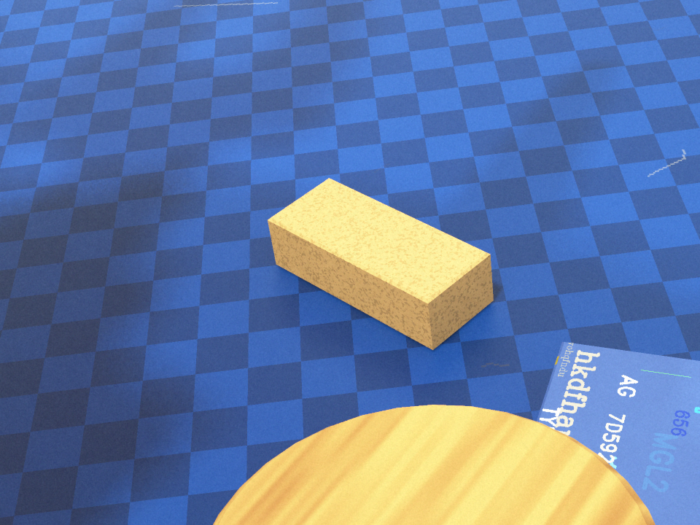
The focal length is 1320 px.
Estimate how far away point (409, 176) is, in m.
0.489
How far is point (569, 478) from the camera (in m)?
0.231
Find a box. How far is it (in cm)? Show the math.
Pixel: (383, 262)
Endpoints: (287, 207), (479, 311)
Apparent span = √((479 − 287)² + (311 − 207)²) = 218 px
Real span ≈ 7.5 cm
Depth = focal length × real span / apparent span = 1320 × 7.5 / 218 = 45.4 cm
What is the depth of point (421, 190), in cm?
48.0
